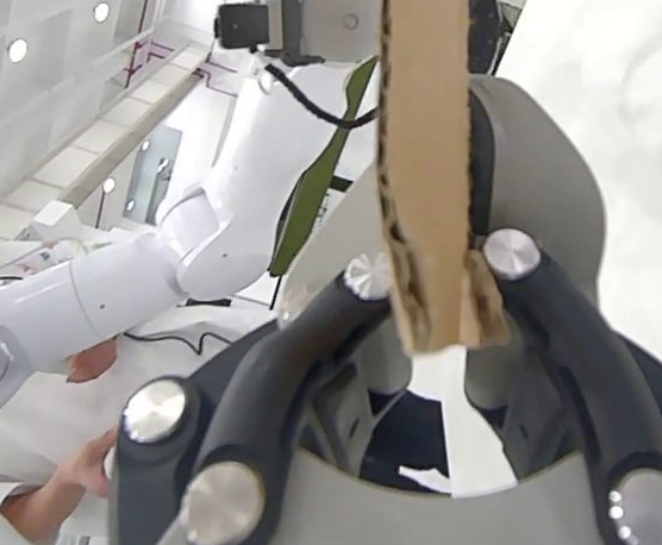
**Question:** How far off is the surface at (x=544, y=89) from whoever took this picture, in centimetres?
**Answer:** approx. 51.3cm

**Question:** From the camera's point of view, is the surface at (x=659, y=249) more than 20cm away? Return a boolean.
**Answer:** true

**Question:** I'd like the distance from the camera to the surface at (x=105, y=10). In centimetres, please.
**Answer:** approx. 663.4cm

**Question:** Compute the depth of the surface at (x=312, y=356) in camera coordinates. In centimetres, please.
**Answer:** approx. 8.1cm

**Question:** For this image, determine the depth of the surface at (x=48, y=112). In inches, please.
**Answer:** approx. 260.4in

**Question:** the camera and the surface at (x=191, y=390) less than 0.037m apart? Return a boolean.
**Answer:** false

